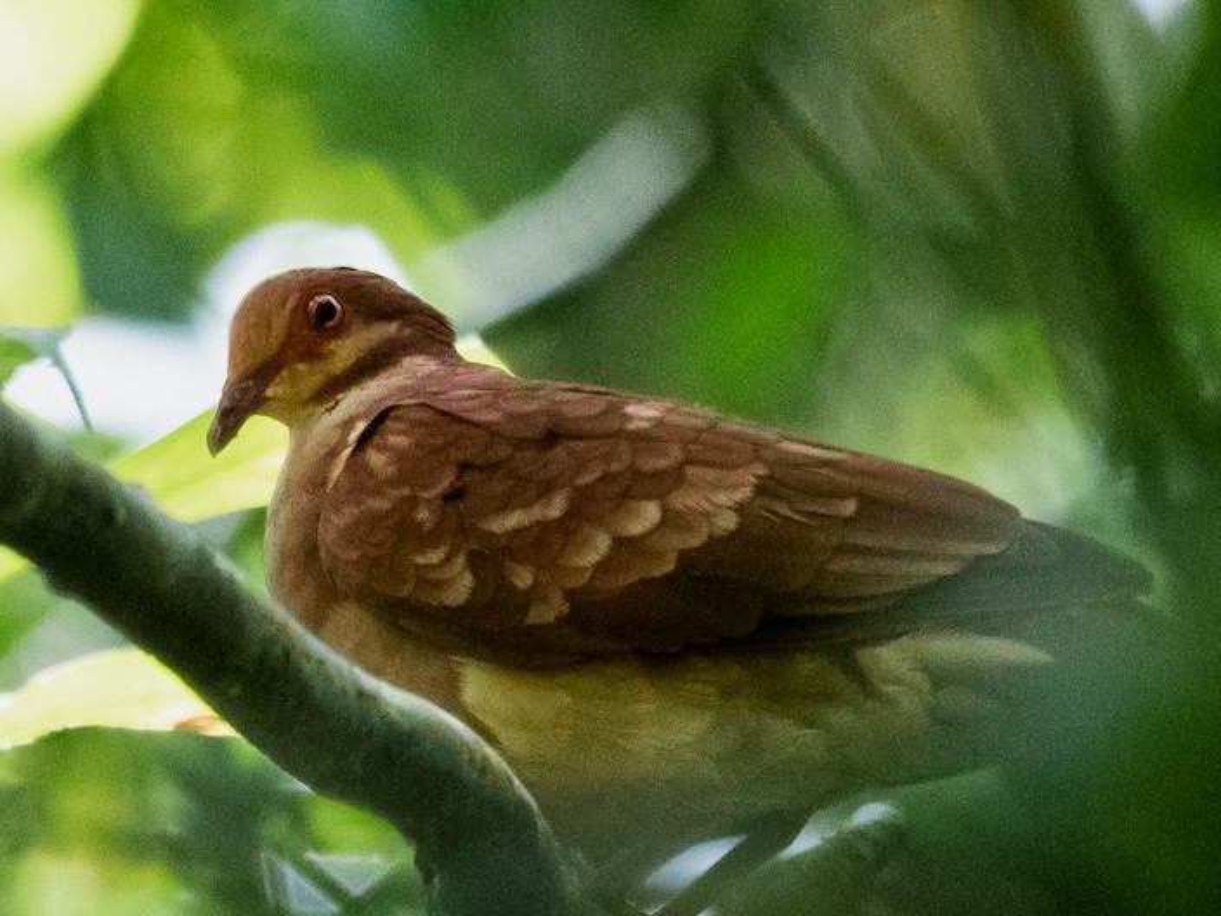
| distant one of the surface at x=843, y=2, the bird | the surface at x=843, y=2 |
| depth at the surface at x=786, y=287 | 79.7 cm |
| camera range to the surface at x=174, y=18 | 90.7 cm |
| depth of the surface at x=139, y=125 | 91.3 cm |
